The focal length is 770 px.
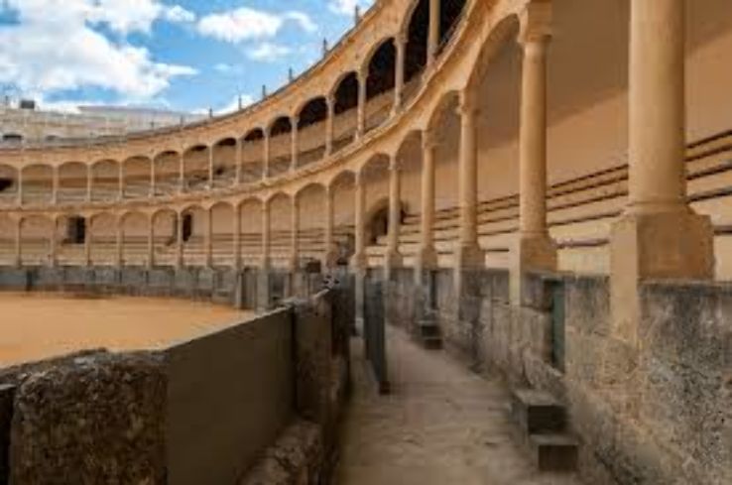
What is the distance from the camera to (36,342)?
17.8 metres

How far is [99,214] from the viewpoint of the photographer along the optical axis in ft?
157

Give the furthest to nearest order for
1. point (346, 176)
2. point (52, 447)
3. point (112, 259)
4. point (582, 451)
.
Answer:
point (112, 259) → point (346, 176) → point (582, 451) → point (52, 447)

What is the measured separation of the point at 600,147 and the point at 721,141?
5.34 metres

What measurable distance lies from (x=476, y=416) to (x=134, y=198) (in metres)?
41.2

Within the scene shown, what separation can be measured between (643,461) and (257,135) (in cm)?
4118

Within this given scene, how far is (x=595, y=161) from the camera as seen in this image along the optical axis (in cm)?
1680

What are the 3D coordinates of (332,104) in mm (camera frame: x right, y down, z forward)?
(-1362, -5652, 31422)

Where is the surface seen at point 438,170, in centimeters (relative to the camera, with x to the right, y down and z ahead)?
(265, -263, 2788)

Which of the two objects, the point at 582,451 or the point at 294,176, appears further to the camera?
the point at 294,176

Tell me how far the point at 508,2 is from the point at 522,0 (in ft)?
2.51

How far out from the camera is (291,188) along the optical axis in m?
34.5

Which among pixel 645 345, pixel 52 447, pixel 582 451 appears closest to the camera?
pixel 52 447

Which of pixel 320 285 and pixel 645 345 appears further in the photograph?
pixel 320 285

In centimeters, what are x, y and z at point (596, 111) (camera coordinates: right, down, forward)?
(508, -289, 1689)

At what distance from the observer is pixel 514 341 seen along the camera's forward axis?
899cm

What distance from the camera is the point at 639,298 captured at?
196 inches

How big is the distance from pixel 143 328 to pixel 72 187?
34039 millimetres

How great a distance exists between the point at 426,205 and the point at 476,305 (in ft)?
21.7

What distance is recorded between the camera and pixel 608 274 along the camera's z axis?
224 inches

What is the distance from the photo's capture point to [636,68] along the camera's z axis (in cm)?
562

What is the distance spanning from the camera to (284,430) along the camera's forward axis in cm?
554

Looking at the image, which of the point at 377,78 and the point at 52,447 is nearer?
the point at 52,447
